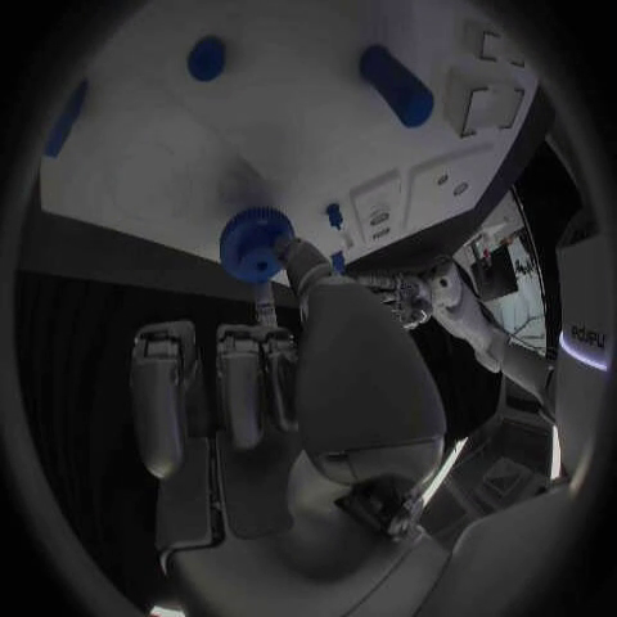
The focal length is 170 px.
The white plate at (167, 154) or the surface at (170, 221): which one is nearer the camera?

the white plate at (167, 154)

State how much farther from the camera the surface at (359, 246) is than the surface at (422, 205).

9.0cm

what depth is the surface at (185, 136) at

6.6cm

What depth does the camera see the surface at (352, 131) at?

8.6cm

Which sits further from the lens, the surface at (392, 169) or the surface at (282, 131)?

the surface at (392, 169)

